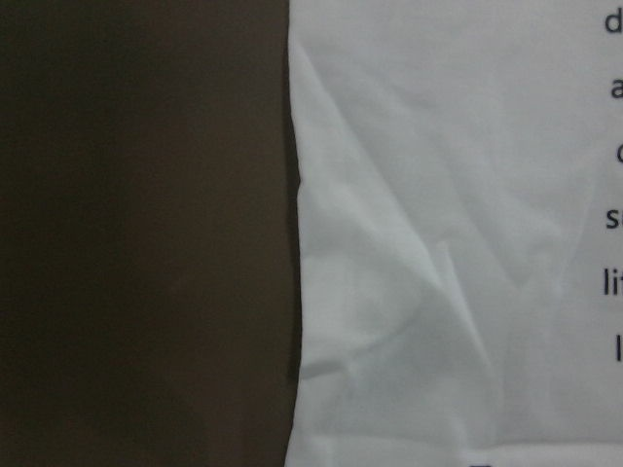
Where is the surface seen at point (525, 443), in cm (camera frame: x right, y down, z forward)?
(7.2, 7.0, 15.3)

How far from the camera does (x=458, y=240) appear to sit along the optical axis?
154 mm

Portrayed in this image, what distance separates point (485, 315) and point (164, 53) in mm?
139

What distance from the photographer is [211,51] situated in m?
0.151

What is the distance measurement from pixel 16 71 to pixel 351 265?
128mm

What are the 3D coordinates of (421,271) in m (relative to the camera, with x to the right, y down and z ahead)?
(0.037, 0.012, 0.152)

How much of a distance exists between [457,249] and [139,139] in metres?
0.113

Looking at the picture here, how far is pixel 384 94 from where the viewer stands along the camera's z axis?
153mm

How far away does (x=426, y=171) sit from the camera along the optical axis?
0.504 ft

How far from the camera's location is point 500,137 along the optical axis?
15.4 cm

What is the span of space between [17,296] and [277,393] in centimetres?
9.2

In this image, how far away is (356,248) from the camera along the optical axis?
0.152 meters

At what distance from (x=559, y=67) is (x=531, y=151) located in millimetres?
30

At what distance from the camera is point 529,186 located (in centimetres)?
15.4

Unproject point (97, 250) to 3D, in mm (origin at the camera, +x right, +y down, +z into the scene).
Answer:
(-71, 5, 151)

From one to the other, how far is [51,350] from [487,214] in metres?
0.153

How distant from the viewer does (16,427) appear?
149 mm

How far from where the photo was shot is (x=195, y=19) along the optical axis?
0.151m
